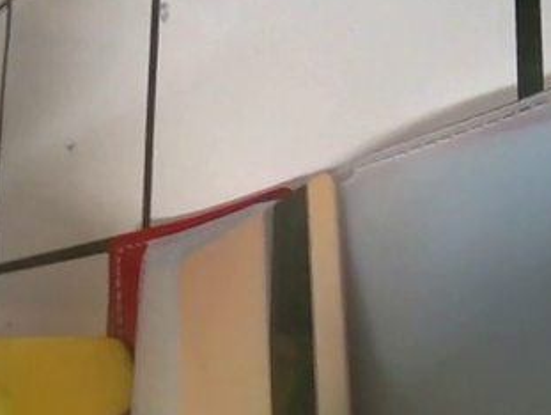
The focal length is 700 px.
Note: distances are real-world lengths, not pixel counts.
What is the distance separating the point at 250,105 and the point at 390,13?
0.04m

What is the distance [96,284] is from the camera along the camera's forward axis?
0.18 meters

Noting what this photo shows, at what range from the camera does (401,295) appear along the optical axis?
0.10 m

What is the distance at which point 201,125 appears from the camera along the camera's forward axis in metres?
0.16

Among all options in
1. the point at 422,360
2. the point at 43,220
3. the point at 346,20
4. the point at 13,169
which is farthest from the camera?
the point at 13,169

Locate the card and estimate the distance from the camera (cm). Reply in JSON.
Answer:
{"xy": [229, 382], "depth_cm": 12.4}

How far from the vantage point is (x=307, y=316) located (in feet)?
0.36

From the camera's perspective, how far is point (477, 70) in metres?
0.11

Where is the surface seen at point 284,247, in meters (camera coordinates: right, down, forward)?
(0.002, 0.007, 0.118)

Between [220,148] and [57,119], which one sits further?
[57,119]

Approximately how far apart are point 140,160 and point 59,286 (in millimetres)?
50

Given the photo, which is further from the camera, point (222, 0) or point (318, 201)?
point (222, 0)

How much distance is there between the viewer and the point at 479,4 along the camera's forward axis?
0.359ft

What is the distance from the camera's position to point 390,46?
122 mm

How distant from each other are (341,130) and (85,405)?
7.8 centimetres

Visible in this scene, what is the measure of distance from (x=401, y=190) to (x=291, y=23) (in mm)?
51

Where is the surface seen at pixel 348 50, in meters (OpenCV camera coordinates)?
(0.013, -0.028, 0.129)

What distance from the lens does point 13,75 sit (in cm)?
25.1
